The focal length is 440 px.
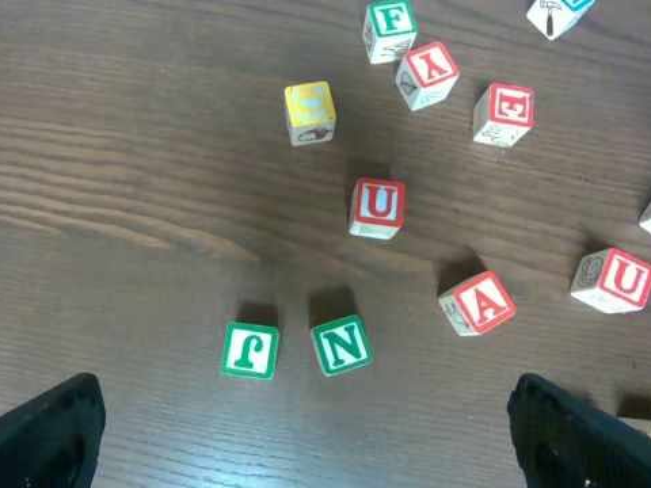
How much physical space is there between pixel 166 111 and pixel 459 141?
218 mm

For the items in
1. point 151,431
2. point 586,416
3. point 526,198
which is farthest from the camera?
point 526,198

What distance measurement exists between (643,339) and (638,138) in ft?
0.49

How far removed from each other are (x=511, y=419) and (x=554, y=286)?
0.799ft

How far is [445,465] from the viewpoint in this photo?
0.28 meters

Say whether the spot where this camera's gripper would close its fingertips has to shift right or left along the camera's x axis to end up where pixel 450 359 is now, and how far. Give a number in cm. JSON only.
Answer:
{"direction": "right", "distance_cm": 8.7}

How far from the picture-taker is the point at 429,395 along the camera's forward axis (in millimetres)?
285

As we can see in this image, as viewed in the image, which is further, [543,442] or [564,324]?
[564,324]

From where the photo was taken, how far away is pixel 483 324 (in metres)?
0.27

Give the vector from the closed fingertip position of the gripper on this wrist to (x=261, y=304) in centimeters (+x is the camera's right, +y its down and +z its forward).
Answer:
(-3.7, 0.6, 19.6)

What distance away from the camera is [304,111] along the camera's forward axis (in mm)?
293

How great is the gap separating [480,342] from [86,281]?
0.27 metres

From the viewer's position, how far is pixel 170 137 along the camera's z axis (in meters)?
0.32

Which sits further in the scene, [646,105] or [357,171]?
[646,105]

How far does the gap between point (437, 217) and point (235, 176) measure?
0.477ft

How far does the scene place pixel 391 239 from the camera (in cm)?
30.8

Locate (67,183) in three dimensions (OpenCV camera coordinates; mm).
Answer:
(-183, -43, 301)

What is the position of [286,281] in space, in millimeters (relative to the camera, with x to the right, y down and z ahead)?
(-26, 25, 296)

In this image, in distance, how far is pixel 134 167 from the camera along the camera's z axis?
0.31 metres

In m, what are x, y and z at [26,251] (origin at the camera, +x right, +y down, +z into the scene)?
(-0.203, 0.005, 0.287)

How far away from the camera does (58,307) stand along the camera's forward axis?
28.0cm

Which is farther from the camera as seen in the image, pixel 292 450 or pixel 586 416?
pixel 292 450

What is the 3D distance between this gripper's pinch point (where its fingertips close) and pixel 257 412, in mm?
197

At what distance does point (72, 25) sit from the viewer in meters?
0.33

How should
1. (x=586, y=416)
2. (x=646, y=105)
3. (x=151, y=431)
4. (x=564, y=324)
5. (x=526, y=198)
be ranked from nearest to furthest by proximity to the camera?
(x=586, y=416)
(x=151, y=431)
(x=564, y=324)
(x=526, y=198)
(x=646, y=105)

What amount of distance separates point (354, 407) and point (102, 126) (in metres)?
0.27

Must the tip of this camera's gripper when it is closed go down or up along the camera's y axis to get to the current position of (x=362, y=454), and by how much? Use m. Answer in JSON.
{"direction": "down", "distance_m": 0.097}
